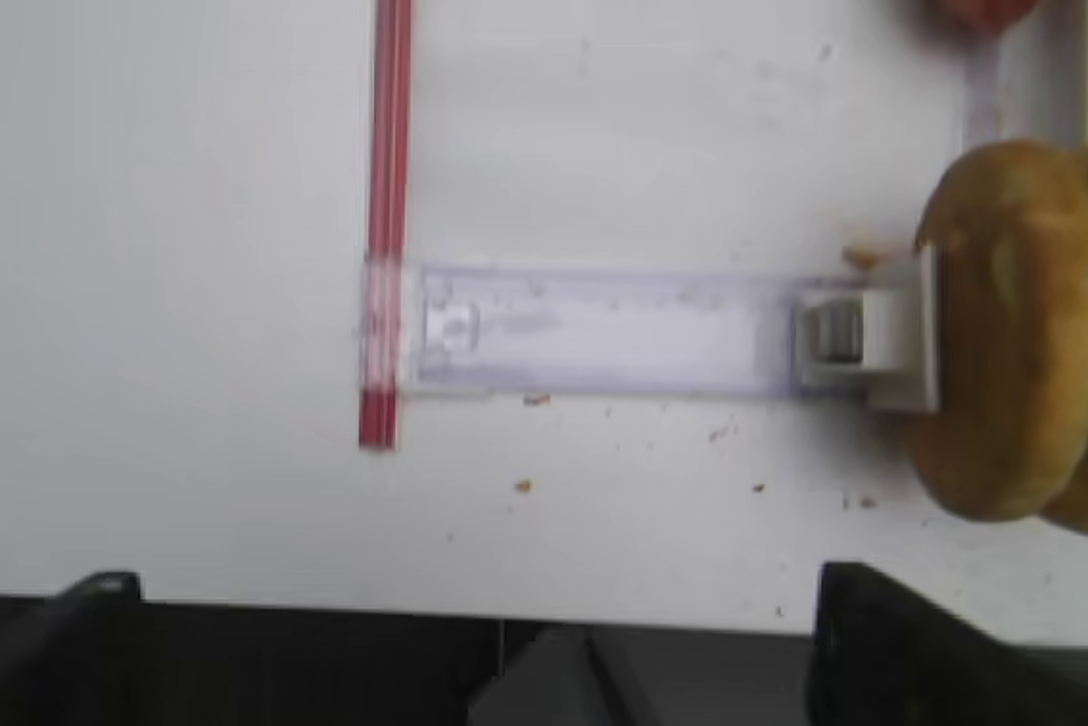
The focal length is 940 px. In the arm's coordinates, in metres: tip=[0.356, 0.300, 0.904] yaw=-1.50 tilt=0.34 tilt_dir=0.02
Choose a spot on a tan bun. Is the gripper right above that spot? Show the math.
Tan bun: at (1000, 452)
Spot straight below the gripper: (464, 495)
Offset right in the picture ≈ 0.109 m
Offset up in the picture ≈ 0.017 m
Picture right, in the arm's axes = (cos(yaw), sin(yaw)) = (cos(-1.50), sin(-1.50)) = (0.071, -0.997)
Picture up, in the arm's axes = (-sin(yaw), cos(yaw)) = (0.997, 0.071)
Move = offset right × picture right + offset up × picture up = 0.109 × (0.071, -0.997) + 0.017 × (0.997, 0.071) = (0.025, -0.107) m
New position = tip + move = (0.356, 0.300) + (0.025, -0.107) = (0.381, 0.193) m
Length of the move = √(0.025² + (-0.107)²) = 0.110 m
Lined up (within 0.02 m)? 0.110 ≥ 0.02, so no
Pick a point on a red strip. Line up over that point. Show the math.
Red strip: at (394, 81)
Spot straight below the gripper: (464, 495)
Offset right in the picture ≈ -0.020 m
Offset up in the picture ≈ 0.117 m
Picture right, in the arm's axes = (cos(yaw), sin(yaw)) = (cos(-1.50), sin(-1.50)) = (0.071, -0.997)
Picture up, in the arm's axes = (-sin(yaw), cos(yaw)) = (0.997, 0.071)
Move = offset right × picture right + offset up × picture up = -0.020 × (0.071, -0.997) + 0.117 × (0.997, 0.071) = (0.115, 0.028) m
New position = tip + move = (0.356, 0.300) + (0.115, 0.028) = (0.471, 0.328) m
Length of the move = √(0.115² + 0.028²) = 0.118 m
Lined up before the move (within 0.02 m)? 0.118 ≥ 0.02, so no
